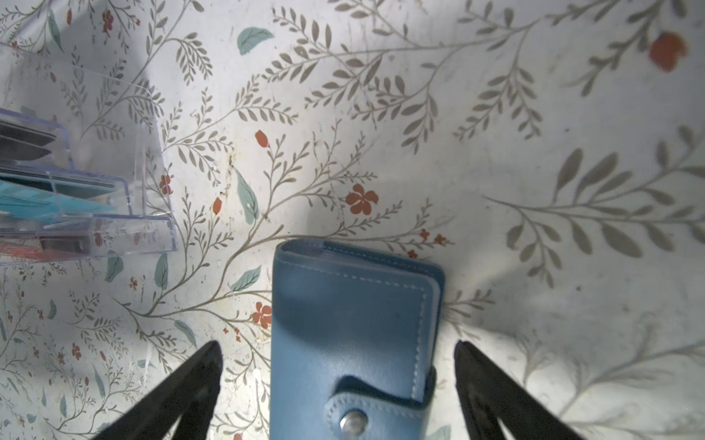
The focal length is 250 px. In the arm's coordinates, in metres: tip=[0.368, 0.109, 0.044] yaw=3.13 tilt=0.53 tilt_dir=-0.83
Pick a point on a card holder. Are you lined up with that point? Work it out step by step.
Card holder: pixel (356, 300)
Spot straight below the gripper: (337, 355)
Gap right in the picture ≈ 0.008 m
Gap up in the picture ≈ 0.022 m
Picture right, in the arm's axes = (cos(yaw), sin(yaw)) = (cos(3.13), sin(3.13)) = (-1.000, 0.012)
Picture up, in the arm's axes = (-sin(yaw), cos(yaw)) = (-0.012, -1.000)
Move = gap right · picture right + gap up · picture up = 0.008 · (-1.000, 0.012) + 0.022 · (-0.012, -1.000) = (-0.008, -0.022) m
Goal = tip + move = (0.368, 0.109) + (-0.008, -0.022) = (0.360, 0.087) m
Length of the move = √((-0.008)² + (-0.022)²) = 0.023 m
Lined up (within 0.02 m)? 0.023 ≥ 0.02, so no
